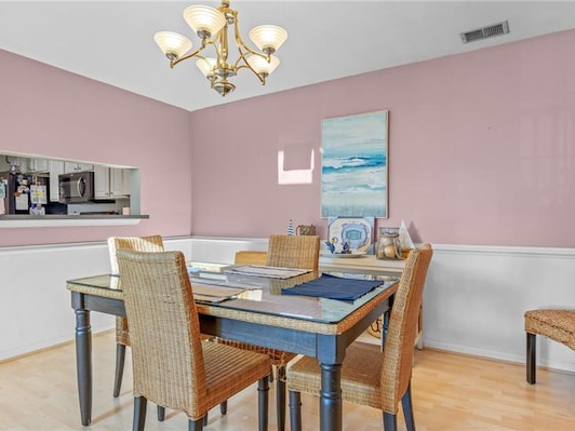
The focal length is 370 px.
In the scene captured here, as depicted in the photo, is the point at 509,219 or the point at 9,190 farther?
the point at 9,190

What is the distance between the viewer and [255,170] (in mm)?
4056

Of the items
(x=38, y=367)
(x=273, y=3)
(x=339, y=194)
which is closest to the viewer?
(x=273, y=3)

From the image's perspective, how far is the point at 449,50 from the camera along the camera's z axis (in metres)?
2.92

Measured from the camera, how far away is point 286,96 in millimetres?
3805

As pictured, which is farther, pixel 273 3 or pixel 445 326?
pixel 445 326

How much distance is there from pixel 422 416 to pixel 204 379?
133 cm

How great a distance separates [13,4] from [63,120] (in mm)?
1134

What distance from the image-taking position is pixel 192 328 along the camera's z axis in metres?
1.36

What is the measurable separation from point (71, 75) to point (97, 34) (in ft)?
3.02

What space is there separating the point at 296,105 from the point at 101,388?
114 inches

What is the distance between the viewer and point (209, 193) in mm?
4421

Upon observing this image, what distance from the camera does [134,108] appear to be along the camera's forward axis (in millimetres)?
3903

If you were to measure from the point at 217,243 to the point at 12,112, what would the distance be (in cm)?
220

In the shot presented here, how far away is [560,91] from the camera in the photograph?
264cm

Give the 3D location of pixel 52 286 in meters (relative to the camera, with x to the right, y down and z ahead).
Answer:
(-1.98, 0.60, 3.16)

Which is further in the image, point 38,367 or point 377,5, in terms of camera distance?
point 38,367

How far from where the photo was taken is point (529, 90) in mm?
2737

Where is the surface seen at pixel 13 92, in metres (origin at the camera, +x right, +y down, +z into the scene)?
(-2.16, -0.97, 2.96)

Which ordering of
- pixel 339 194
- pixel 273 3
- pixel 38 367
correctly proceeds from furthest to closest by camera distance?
pixel 339 194, pixel 38 367, pixel 273 3

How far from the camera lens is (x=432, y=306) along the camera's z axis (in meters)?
3.08

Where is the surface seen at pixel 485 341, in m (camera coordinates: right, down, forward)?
(1.53, 0.97, 2.87)

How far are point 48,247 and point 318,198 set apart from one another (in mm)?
2400
